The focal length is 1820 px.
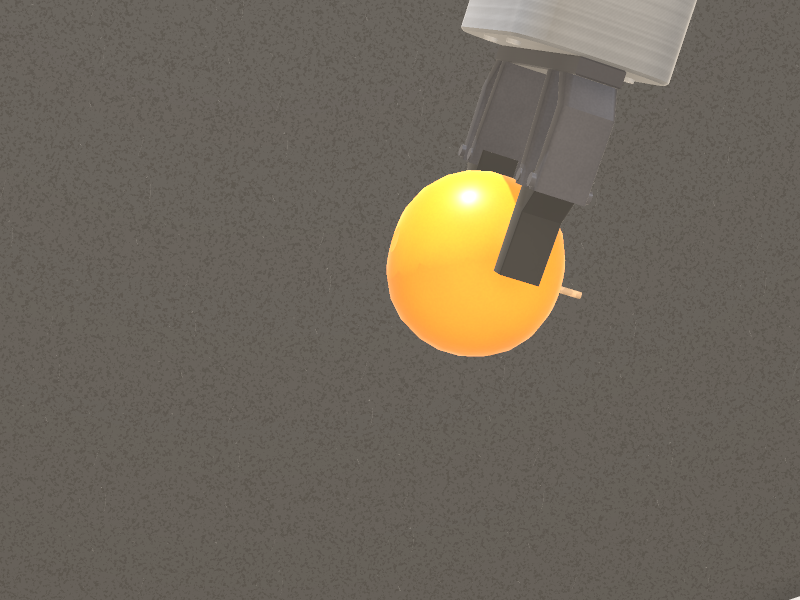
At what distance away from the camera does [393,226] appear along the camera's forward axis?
2833mm

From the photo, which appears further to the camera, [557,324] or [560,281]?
[557,324]

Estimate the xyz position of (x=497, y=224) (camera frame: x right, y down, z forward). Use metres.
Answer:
(0.032, -0.025, 0.605)

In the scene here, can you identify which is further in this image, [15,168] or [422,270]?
[15,168]

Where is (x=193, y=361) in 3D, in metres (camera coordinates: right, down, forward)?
(-0.321, 0.096, 2.834)

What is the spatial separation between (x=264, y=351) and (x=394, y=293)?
87.77 inches

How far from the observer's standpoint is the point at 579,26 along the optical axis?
0.571 metres

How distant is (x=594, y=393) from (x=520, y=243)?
2336 millimetres

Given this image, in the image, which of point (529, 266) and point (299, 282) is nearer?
point (529, 266)

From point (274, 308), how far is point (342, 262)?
0.419 ft

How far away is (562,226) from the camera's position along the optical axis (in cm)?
286.0

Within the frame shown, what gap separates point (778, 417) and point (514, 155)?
236.0cm

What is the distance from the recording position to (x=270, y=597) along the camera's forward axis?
290.3 centimetres

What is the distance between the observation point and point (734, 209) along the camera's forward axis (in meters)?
2.883

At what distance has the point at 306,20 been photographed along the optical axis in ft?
9.098

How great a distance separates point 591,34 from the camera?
57.1 cm

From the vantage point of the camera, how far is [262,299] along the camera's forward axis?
283.0cm

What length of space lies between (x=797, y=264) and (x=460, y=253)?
93.90 inches

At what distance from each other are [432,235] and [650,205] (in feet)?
7.536

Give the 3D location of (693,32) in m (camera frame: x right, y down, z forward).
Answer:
(0.456, -0.416, 2.835)

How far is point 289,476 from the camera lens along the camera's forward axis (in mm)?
2876
